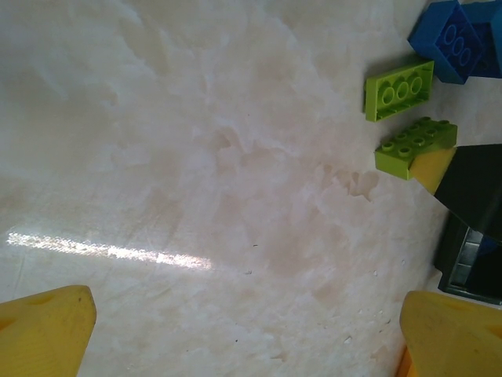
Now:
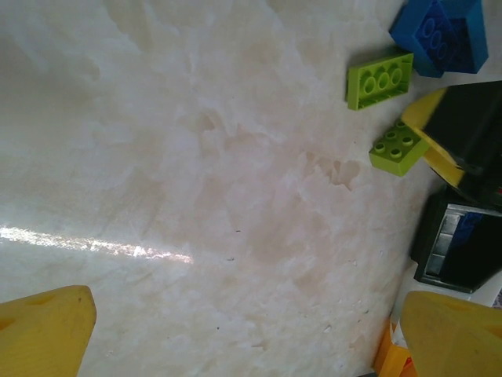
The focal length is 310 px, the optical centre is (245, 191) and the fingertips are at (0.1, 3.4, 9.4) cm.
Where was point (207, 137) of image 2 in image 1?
[223, 155]
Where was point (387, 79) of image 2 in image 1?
[406, 89]
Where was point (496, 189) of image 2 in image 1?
out of view
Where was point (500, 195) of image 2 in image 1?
out of view
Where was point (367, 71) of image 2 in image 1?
[386, 82]
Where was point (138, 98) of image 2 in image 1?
[155, 121]
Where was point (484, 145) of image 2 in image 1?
out of view
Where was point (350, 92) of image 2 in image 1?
[368, 103]
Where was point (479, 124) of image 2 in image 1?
out of view
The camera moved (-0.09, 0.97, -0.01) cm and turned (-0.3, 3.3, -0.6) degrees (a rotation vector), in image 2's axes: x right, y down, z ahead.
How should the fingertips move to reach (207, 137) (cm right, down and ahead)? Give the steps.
In image 1: (223, 155)
Lens distortion: small
Corrected for the turn = (223, 155) rotated by (0.3, -3.3, 0.6) degrees = (205, 153)
Parallax in y = 153 - 137 = 16 px
Pixels from centre = 153 - 191 = -38 px
Depth = (focal length · move down - pixels from centre · move ahead) / parallax = (310 · 0.97 - (-38) · (-0.01)) / 16 = (300.7 - 0.38) / 16 = 300.32 / 16 = 18.8 cm
Right of the camera = (x - centre x) · depth / focal length = (207 - 245) · 18.8 / 310 = -2.3 cm
Down from the camera = (y - centre y) · depth / focal length = (137 - 191) · 18.8 / 310 = -3.3 cm
From the fingertips = (right, down, depth) - fingertips = (-2.3, -3.3, 18.8) - (0.1, 3.4, 9.4) = (-2.4, -6.7, 9.4) cm
If I closed now, would that point be between the fingertips? no
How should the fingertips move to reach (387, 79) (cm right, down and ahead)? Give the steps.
In image 1: (406, 89)
Lens distortion: small
Corrected for the turn = (406, 89) rotated by (0.3, -3.3, 0.6) degrees = (385, 92)
Parallax in y = 92 - 79 = 13 px
Pixels from centre = 92 - 191 = -99 px
Depth = (focal length · move down - pixels from centre · move ahead) / parallax = (310 · 0.97 - (-99) · (-0.01)) / 13 = (300.7 - 0.99) / 13 = 299.71 / 13 = 23.1 cm
Right of the camera = (x - centre x) · depth / focal length = (387 - 245) · 23.1 / 310 = 10.6 cm
Down from the camera = (y - centre y) · depth / focal length = (79 - 191) · 23.1 / 310 = -8.3 cm
From the fingertips = (right, down, depth) - fingertips = (10.6, -8.3, 23.1) - (0.1, 3.4, 9.4) = (10.5, -11.7, 13.7) cm
If I closed now, would that point be between the fingertips? no
